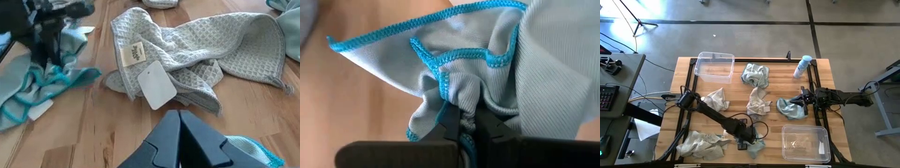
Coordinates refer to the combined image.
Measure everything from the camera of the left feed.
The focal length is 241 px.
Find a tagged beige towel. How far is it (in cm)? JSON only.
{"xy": [198, 49], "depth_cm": 31.5}
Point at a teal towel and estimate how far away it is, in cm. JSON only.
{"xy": [27, 90], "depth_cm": 35.6}
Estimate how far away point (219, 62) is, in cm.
31.1
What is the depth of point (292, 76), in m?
0.28
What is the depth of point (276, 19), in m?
0.30
